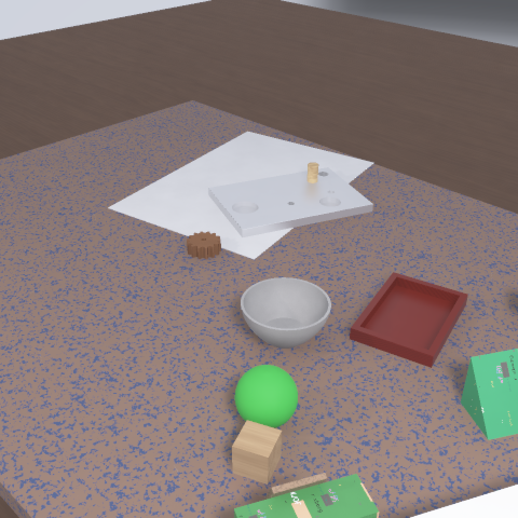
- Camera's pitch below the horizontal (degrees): 32
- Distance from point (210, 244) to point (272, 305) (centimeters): 15
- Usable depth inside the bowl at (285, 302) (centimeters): 4
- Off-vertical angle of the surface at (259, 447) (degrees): 90
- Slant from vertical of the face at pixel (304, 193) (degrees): 90
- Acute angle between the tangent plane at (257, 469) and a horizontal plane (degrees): 90
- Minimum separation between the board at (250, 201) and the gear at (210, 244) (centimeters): 4
